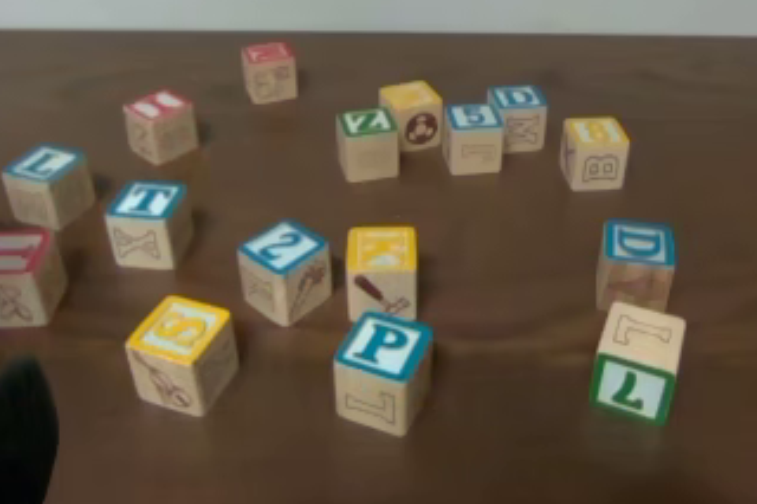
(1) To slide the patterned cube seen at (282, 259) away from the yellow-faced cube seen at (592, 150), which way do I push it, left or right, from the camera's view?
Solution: Left.
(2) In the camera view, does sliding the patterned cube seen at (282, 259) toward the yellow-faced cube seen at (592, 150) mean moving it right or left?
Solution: Right.
